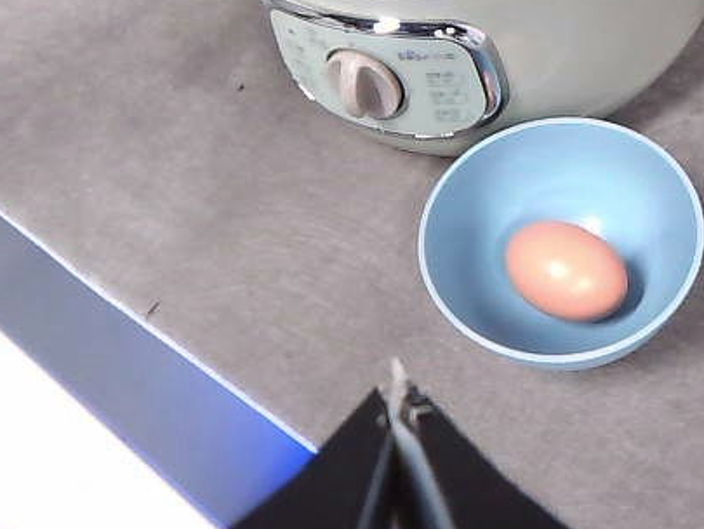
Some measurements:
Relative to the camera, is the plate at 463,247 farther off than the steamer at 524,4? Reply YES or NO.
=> YES
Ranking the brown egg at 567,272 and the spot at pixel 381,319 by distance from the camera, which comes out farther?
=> The spot at pixel 381,319
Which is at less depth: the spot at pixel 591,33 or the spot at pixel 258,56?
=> The spot at pixel 591,33
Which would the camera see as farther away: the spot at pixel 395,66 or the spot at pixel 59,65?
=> The spot at pixel 59,65
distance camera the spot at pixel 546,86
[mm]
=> 355mm
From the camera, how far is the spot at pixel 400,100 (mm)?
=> 360mm
